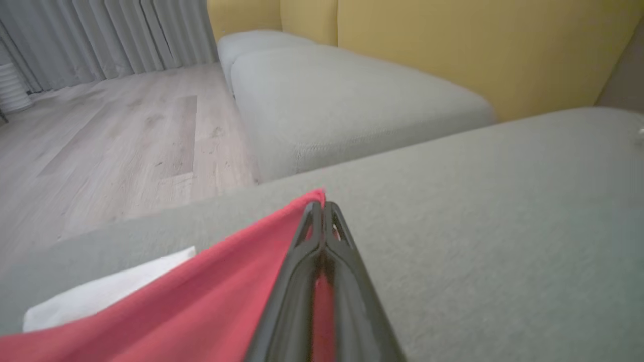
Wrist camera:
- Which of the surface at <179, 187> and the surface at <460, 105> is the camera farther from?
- the surface at <179, 187>
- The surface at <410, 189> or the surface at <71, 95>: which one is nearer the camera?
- the surface at <410, 189>
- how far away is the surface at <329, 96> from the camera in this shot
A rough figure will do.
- 22 inches
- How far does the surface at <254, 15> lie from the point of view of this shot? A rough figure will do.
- 83 inches
